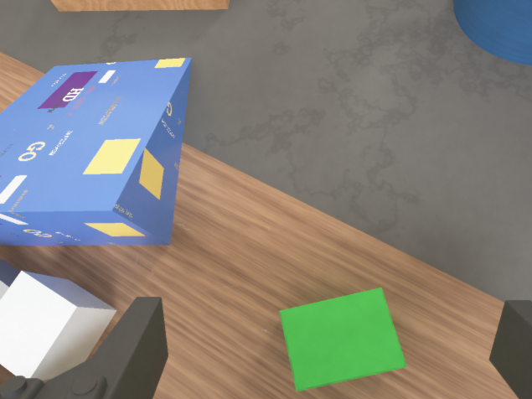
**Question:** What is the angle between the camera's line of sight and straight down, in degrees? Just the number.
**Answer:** 21

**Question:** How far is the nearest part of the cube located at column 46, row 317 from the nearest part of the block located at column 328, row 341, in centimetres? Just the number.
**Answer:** 8

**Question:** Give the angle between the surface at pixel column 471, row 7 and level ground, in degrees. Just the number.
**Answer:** 90

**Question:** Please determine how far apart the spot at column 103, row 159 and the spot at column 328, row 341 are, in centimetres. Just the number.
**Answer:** 12

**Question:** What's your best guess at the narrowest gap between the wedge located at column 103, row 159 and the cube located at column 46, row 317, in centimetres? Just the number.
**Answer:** 2

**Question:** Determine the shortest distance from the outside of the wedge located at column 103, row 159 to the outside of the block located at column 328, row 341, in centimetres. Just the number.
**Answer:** 7

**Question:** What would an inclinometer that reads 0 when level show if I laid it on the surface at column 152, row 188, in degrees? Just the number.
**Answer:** 90

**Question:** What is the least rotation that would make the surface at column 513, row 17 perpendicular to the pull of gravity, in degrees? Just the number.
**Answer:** 90

